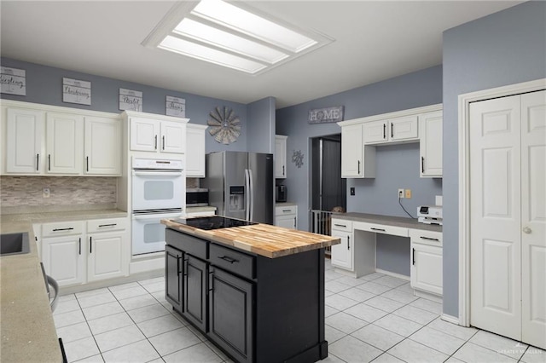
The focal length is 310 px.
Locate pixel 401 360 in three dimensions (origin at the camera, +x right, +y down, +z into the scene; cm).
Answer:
(96, 134, 228)

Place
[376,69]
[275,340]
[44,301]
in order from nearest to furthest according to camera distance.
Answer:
[44,301] → [275,340] → [376,69]

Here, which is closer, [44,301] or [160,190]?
[44,301]

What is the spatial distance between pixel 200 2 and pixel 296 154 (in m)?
3.59

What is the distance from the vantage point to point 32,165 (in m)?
3.59

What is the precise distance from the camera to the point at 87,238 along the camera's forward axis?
3.68 meters

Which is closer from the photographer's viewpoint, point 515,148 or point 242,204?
point 515,148

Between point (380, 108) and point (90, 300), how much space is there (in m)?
4.46

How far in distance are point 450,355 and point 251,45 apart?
3361 millimetres

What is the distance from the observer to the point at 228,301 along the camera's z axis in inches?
85.8

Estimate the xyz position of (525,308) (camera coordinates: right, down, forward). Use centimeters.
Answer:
(206, 104, 250)

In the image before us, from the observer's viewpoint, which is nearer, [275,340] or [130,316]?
[275,340]

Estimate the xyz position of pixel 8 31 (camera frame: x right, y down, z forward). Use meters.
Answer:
(-2.58, -1.47, 2.99)

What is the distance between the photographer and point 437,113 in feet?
11.6

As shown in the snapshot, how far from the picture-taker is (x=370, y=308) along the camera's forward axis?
127 inches

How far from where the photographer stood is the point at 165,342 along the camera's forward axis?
8.25ft

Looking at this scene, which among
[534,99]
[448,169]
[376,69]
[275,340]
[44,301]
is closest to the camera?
[44,301]

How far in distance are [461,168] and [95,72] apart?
179 inches

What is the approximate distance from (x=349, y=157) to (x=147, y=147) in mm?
2847

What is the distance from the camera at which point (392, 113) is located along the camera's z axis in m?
3.92

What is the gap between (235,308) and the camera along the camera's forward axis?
2.09 metres

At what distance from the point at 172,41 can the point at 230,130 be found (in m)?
2.50

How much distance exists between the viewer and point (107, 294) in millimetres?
3617
